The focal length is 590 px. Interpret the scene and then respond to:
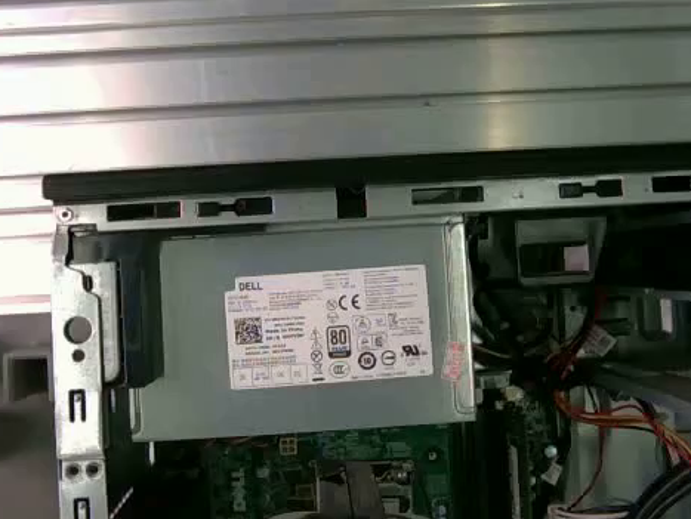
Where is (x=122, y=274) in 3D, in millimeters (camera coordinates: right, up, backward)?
(-80, -5, -205)

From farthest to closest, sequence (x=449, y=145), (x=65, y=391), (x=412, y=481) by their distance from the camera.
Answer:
(x=449, y=145) → (x=412, y=481) → (x=65, y=391)

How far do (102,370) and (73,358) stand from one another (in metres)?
0.011

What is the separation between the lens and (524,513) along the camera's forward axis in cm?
34.5

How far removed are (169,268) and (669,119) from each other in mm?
355

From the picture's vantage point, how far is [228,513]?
354 millimetres

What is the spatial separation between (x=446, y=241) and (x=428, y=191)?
0.021 m

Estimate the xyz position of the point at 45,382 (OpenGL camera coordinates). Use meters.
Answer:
(-0.183, -0.075, -0.346)

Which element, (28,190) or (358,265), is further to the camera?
(28,190)

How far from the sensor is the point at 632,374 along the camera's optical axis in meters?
0.322

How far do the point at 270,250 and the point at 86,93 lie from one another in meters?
0.231

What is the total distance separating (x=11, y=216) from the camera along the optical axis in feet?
1.199

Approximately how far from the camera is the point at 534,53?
0.398 m

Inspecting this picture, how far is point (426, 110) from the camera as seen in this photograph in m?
0.390

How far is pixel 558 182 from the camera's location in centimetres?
22.2

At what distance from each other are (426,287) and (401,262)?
0.014 meters

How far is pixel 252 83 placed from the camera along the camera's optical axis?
0.380 meters

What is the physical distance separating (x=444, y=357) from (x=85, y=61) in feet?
0.998

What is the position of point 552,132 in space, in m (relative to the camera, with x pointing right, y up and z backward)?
(0.138, 0.085, -0.397)

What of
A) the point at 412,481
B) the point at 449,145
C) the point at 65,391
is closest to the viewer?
the point at 65,391

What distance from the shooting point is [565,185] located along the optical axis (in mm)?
221

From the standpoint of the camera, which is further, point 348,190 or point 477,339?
point 477,339

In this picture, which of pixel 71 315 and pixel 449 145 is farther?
pixel 449 145
